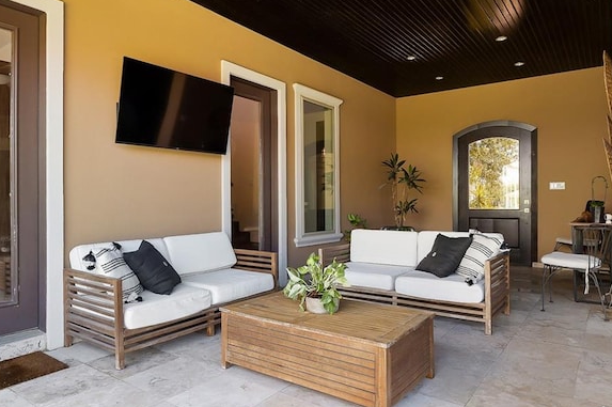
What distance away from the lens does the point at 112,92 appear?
11.9 feet

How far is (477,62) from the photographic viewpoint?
20.7 ft

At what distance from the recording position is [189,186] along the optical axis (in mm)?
4301

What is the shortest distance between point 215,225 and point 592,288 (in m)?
4.56

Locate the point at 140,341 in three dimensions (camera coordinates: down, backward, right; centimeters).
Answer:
(98, -299, -118)

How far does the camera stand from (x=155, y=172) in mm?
3982

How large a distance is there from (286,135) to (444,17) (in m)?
2.27

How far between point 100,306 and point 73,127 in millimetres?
1462

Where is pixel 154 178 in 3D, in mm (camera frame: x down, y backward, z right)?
(-233, -3974, -1435)

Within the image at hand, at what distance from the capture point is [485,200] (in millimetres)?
7544

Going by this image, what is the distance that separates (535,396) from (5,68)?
414 centimetres

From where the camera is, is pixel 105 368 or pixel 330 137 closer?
pixel 105 368

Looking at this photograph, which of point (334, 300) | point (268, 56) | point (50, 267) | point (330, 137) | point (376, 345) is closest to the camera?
point (376, 345)

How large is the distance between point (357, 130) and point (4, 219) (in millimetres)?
5170

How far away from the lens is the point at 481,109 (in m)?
7.55

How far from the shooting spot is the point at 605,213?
20.4 feet

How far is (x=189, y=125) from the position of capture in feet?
13.6

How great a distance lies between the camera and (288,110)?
5.58 meters

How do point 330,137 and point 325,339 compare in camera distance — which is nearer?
point 325,339

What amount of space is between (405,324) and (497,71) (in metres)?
5.66

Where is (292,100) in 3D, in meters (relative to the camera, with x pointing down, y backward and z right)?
(-1.36, -5.63, -0.19)

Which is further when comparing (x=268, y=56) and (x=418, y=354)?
(x=268, y=56)

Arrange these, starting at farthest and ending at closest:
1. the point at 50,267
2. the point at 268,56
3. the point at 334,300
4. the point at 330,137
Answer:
the point at 330,137 > the point at 268,56 > the point at 50,267 > the point at 334,300
